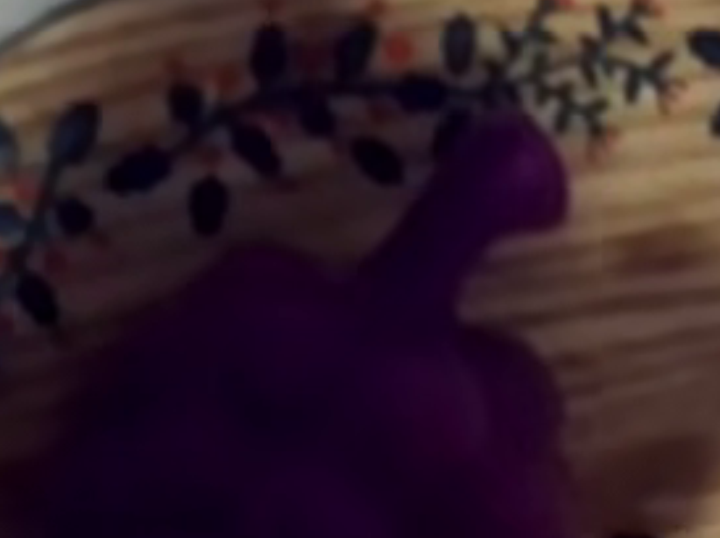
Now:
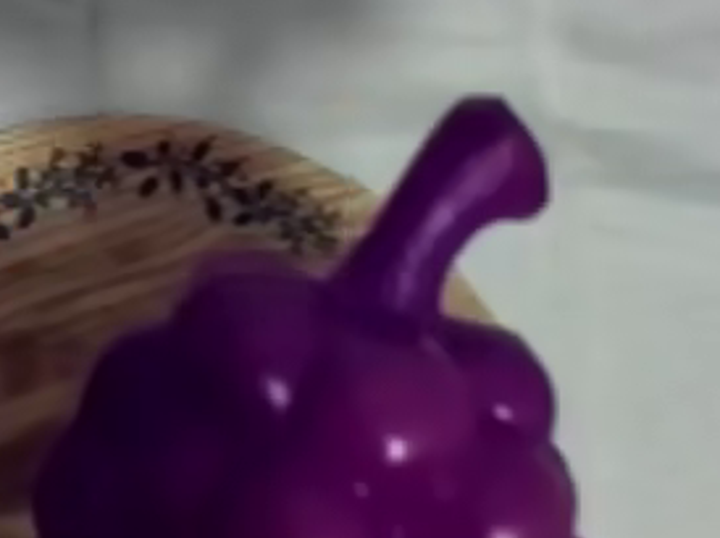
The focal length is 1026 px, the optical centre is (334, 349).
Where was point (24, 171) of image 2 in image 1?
[463, 29]
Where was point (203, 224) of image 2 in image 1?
out of view
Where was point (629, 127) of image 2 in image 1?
out of view
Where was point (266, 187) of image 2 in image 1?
out of view
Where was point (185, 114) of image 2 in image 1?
out of view
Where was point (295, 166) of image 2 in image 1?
out of view
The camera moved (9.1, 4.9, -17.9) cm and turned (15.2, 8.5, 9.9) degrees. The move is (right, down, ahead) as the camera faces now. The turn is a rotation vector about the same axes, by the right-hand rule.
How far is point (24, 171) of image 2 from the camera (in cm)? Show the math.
In image 1: (463, 29)
Lens distortion: too large to triangulate
Estimated depth ≈ 31.1 cm
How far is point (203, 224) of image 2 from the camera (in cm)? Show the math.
In image 1: out of view, so can't triangulate
Estimated depth ≈ 32.9 cm
